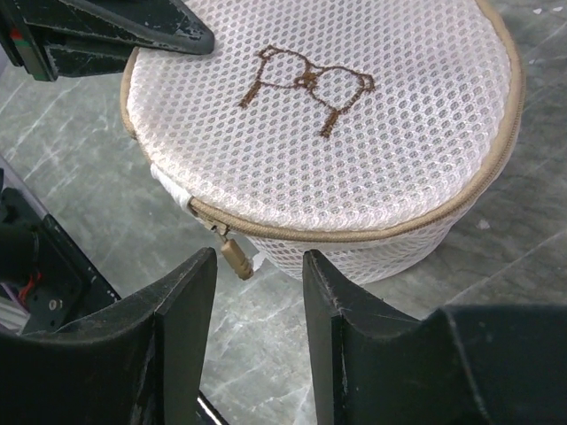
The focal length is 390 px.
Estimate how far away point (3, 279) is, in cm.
38.7
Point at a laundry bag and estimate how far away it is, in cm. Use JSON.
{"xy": [325, 135], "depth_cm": 15.0}
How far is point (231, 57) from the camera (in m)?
0.17
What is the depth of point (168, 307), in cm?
8.7
